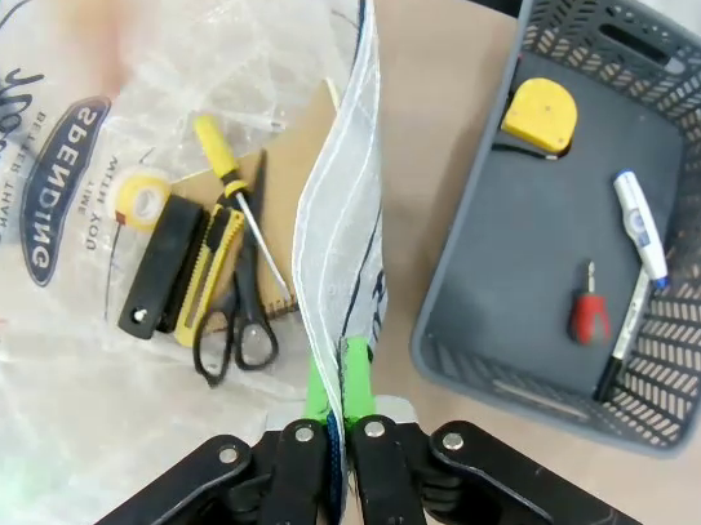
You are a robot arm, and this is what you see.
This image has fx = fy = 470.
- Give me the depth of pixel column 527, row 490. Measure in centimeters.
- 7.8 cm.
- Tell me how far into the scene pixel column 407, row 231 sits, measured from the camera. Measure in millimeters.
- 402 mm.
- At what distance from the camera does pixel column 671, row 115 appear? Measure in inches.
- 14.4 in.
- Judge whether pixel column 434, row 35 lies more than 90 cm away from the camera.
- No.
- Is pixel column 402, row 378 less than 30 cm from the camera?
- No.
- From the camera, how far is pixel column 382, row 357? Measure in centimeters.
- 39.0 cm.
